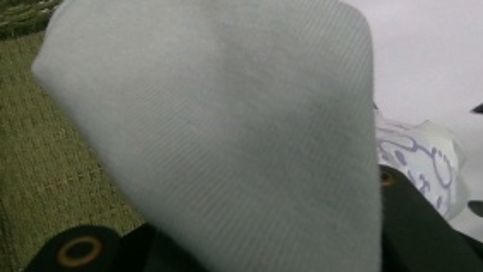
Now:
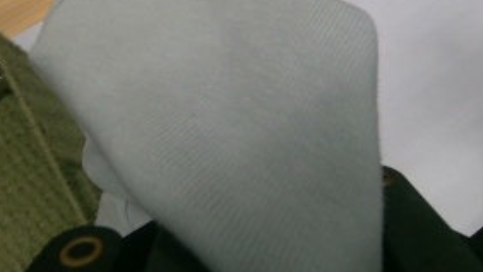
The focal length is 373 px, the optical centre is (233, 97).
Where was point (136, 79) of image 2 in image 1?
moved
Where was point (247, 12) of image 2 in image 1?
moved
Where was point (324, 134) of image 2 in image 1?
moved
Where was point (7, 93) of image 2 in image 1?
out of view
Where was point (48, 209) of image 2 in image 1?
hidden
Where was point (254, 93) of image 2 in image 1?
moved
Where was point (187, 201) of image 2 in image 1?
moved
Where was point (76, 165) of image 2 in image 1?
hidden
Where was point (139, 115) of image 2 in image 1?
moved
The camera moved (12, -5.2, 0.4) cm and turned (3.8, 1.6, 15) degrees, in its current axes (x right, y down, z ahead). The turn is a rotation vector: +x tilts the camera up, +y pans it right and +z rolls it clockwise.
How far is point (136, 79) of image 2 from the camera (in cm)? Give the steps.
Match in image 1: it moved, so can't triangulate
Depth ~ 7.0 cm
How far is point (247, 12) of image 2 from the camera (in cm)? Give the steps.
Match in image 1: it moved, so can't triangulate
Depth ~ 7.3 cm
